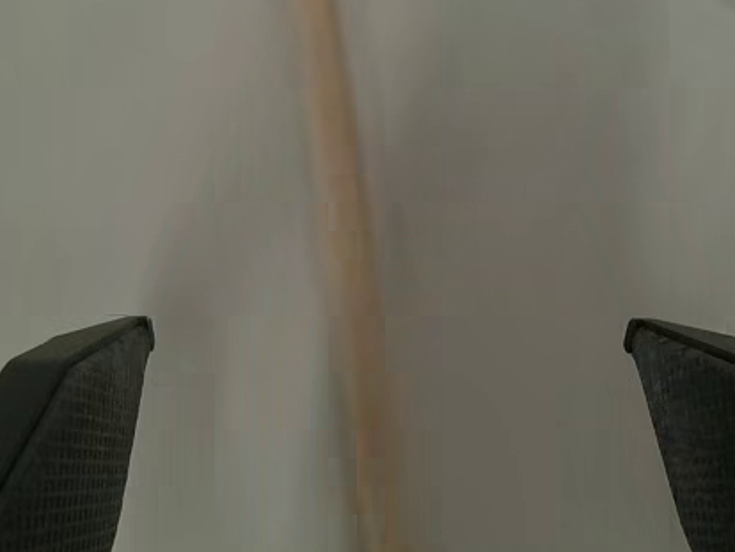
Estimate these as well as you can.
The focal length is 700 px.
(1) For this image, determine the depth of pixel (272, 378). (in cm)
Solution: 11 cm
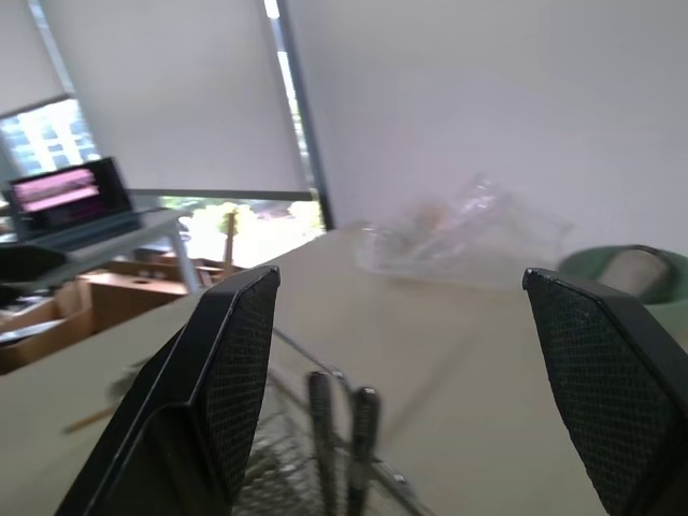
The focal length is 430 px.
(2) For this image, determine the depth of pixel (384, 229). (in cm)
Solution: 66 cm
